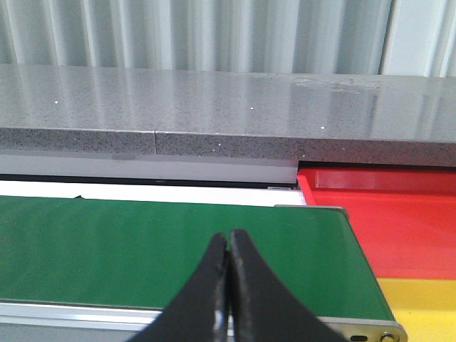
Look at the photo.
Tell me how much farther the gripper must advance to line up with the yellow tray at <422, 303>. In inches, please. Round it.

roughly 7 in

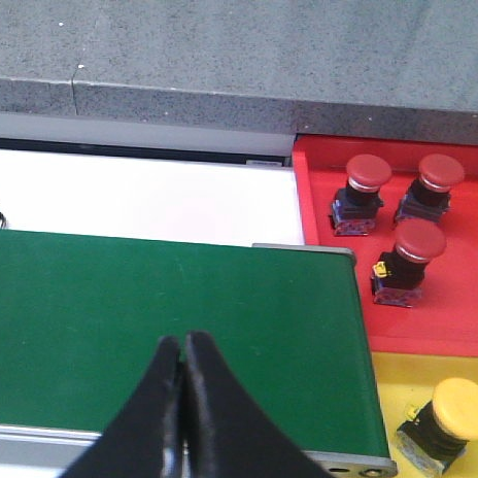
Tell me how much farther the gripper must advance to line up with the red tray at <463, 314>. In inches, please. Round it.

roughly 11 in

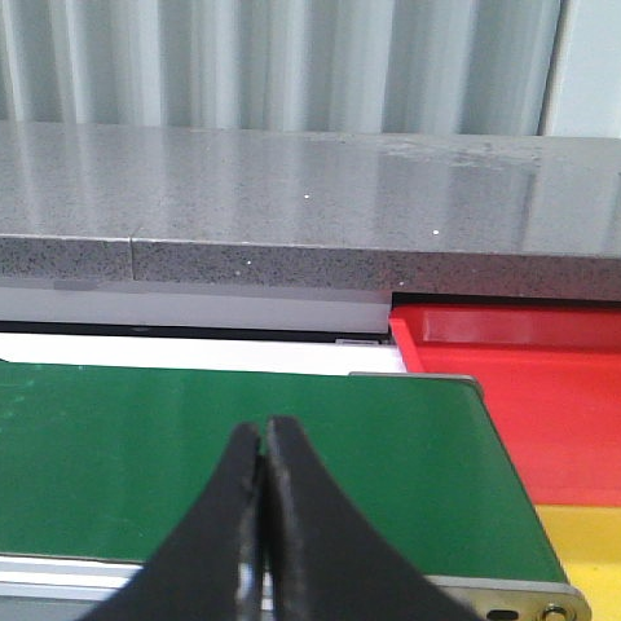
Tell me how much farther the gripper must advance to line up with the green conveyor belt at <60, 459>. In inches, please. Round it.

roughly 6 in

